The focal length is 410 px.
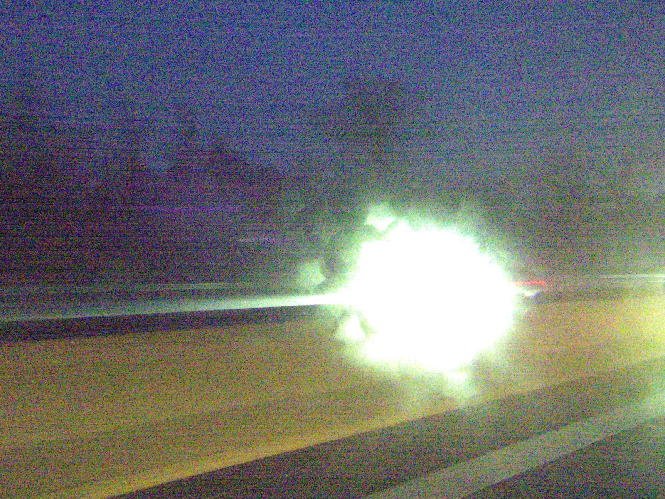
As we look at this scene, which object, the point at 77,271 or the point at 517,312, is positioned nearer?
the point at 517,312

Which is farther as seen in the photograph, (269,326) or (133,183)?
(133,183)

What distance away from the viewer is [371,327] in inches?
151

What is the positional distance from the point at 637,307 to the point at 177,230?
5183cm

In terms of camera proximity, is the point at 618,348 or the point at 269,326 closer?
the point at 269,326

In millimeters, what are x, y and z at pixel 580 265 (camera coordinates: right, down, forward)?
(32966, 2046, 55776)

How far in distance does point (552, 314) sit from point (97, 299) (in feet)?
62.9

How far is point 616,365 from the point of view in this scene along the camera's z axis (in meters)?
5.77

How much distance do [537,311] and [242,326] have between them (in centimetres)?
391

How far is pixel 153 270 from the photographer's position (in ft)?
88.1

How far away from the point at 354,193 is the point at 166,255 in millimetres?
27059

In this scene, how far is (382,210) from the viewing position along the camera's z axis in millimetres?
44361

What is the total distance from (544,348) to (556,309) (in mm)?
631

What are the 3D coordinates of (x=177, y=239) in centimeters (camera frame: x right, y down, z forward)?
(-2040, -126, 5313)

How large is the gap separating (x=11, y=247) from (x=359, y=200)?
39.1 m

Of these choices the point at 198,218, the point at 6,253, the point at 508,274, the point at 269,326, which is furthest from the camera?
the point at 198,218

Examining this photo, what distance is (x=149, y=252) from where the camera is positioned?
57.4m

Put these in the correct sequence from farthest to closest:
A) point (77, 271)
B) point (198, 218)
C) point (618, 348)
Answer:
point (198, 218) → point (77, 271) → point (618, 348)

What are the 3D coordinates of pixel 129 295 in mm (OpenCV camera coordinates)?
(-9768, 2131, 19330)

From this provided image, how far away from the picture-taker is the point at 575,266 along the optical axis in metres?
55.9

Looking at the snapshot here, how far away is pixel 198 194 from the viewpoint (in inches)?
2052

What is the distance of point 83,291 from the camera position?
18.3 m

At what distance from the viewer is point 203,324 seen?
3.04 m
